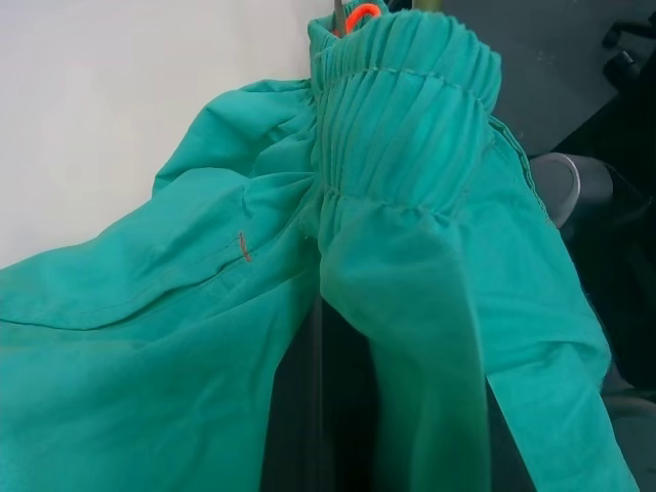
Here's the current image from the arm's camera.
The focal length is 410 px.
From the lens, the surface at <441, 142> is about 6.5 cm away.
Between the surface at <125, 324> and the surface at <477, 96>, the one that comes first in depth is the surface at <477, 96>.
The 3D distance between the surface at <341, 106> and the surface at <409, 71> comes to 1.3 cm.
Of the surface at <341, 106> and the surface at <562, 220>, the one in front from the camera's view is the surface at <341, 106>.
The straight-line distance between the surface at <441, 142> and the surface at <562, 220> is 38.3 cm.
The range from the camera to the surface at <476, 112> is 6.7 cm.
